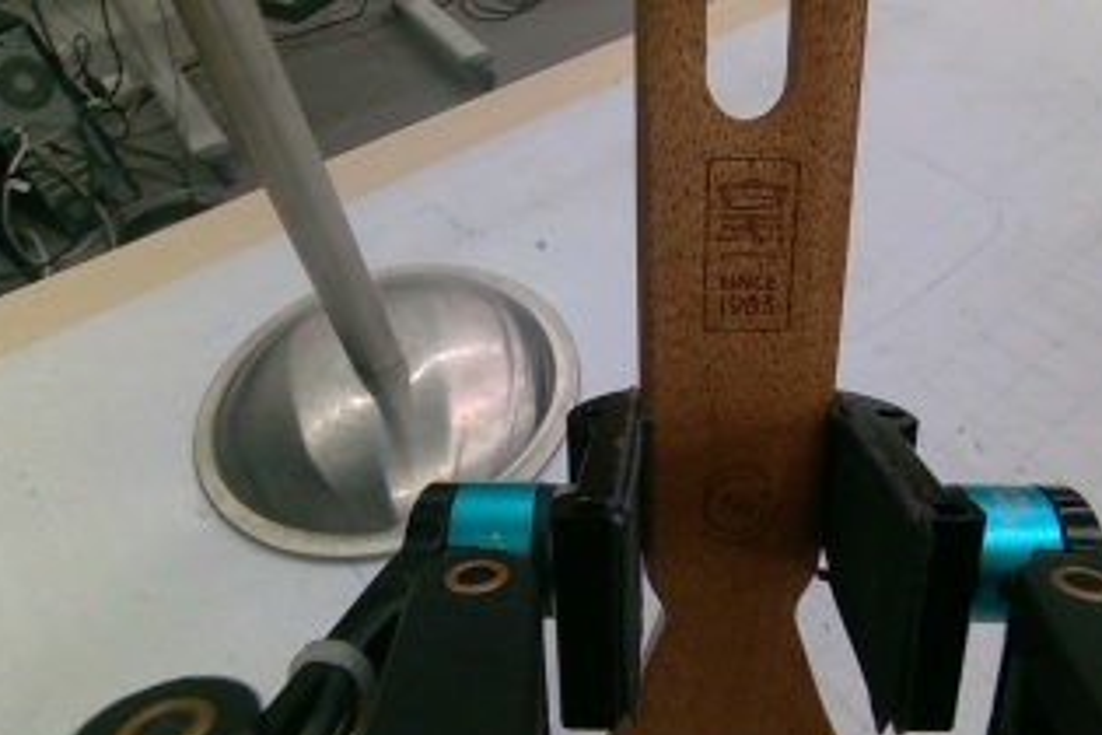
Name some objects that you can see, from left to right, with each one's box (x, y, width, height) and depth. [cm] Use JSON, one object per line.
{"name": "metal pole", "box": [175, 0, 234, 396], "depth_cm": 18.6}
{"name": "metal bowl", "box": [196, 266, 381, 294], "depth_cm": 28.0}

